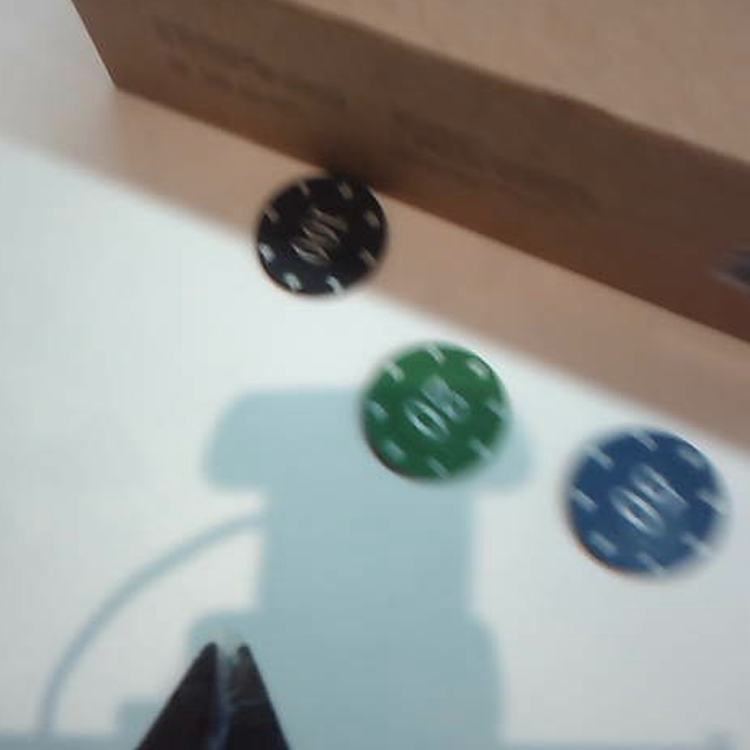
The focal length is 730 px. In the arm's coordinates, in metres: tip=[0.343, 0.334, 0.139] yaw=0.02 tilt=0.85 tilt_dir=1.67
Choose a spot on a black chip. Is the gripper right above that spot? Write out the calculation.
Black chip: at (323, 225)
Where the gripper would land: (295, 614)
Gap right in the picture ≈ 0.006 m
Gap up in the picture ≈ 0.107 m
Picture right, in the arm's axes = (cos(yaw), sin(yaw)) = (cos(0.02), sin(0.02)) = (1.000, 0.020)
Picture up, in the arm's axes = (-sin(yaw), cos(yaw)) = (-0.020, 1.000)
Move = gap right × picture right + gap up × picture up = 0.006 × (1.000, 0.020) + 0.107 × (-0.020, 1.000) = (0.004, 0.107) m
Goal = tip + move = (0.343, 0.334) + (0.004, 0.107) = (0.347, 0.441) m
Length of the move = √(0.004² + 0.107²) = 0.107 m
Lined up (within 0.02 m)? 0.107 ≥ 0.02, so no
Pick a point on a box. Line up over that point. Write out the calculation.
Box: at (605, 125)
Where the gripper would land: (295, 614)
Gap right in the picture ≈ 0.065 m
Gap up in the picture ≈ 0.095 m
Picture right, in the arm's axes = (cos(yaw), sin(yaw)) = (cos(0.02), sin(0.02)) = (1.000, 0.020)
Picture up, in the arm's axes = (-sin(yaw), cos(yaw)) = (-0.020, 1.000)
Move = gap right × picture right + gap up × picture up = 0.065 × (1.000, 0.020) + 0.095 × (-0.020, 1.000) = (0.063, 0.096) m
Goal = tip + move = (0.343, 0.334) + (0.063, 0.096) = (0.406, 0.430) m
Length of the move = √(0.063² + 0.096²) = 0.115 m
Lined up to begin with (within 0.02 m)? 0.115 ≥ 0.02, so no
